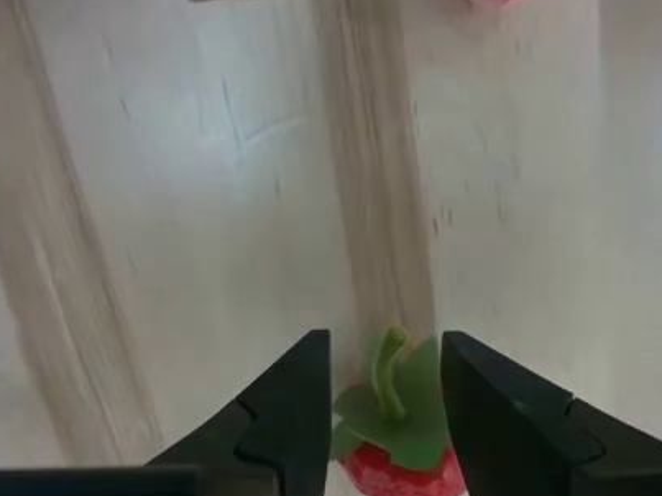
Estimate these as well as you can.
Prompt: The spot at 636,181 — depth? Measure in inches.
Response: The spot at 636,181 sits about 5.0 in away.

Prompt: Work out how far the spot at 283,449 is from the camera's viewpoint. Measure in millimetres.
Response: 61 mm from the camera.

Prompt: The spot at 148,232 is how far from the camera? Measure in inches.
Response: Roughly 4.9 in.

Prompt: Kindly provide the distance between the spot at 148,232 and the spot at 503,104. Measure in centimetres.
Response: It comes to 8.6 cm.

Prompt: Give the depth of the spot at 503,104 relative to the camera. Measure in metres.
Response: Somewhere near 0.121 m.

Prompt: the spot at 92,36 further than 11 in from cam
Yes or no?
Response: no

